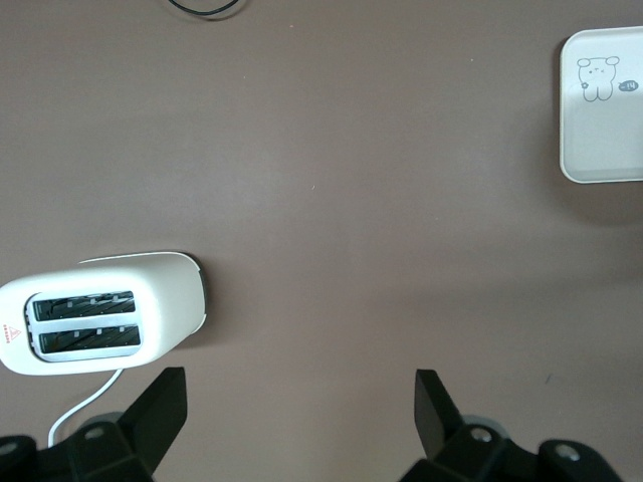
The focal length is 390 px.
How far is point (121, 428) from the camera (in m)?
0.11
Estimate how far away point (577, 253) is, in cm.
59.8
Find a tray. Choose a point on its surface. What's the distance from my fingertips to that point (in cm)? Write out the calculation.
Where the fingertips would meet: at (300, 392), depth ≈ 16.4 cm
Tray: at (603, 111), depth ≈ 57.5 cm
Forward = object depth - fingertip depth = 57.5 - 16.4 = 41.1 cm
Right of the fingertips ≈ 42.6 cm
Down from the fingertips ≈ -26.1 cm
Distance = sqrt(forward^2 + right^2 + down^2) = sqrt(41.1^2 + 42.6^2 + (-26.1)^2) = 64.7 cm
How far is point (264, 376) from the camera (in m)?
0.63
